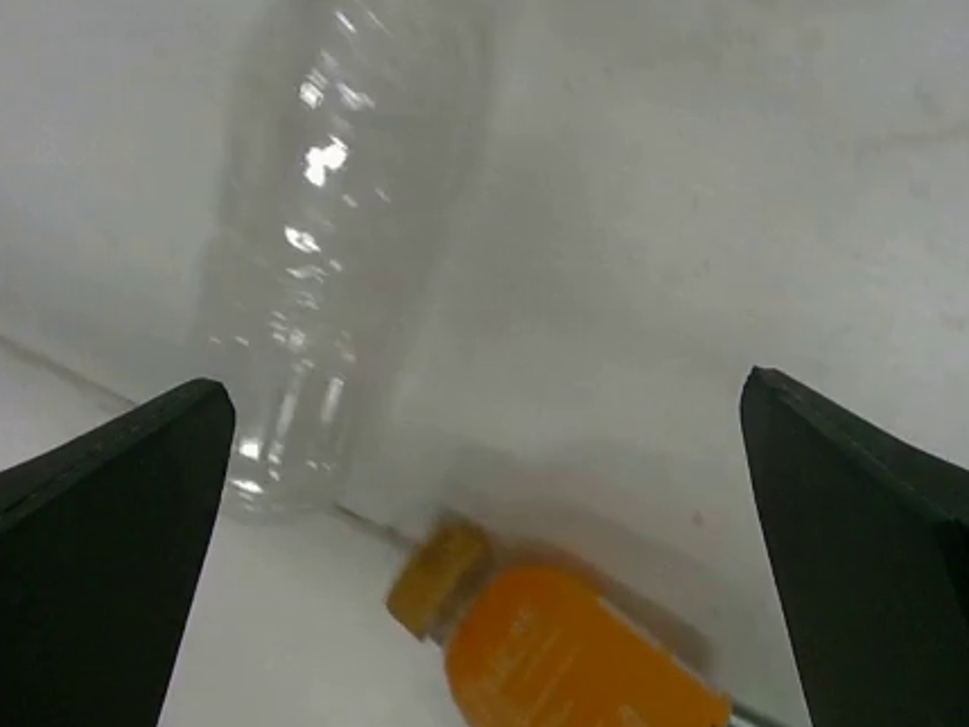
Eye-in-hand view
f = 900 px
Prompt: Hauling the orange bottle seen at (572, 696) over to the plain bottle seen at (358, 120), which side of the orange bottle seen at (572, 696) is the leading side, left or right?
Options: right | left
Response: left

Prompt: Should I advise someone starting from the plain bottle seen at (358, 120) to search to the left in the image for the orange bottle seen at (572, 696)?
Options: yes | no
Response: no

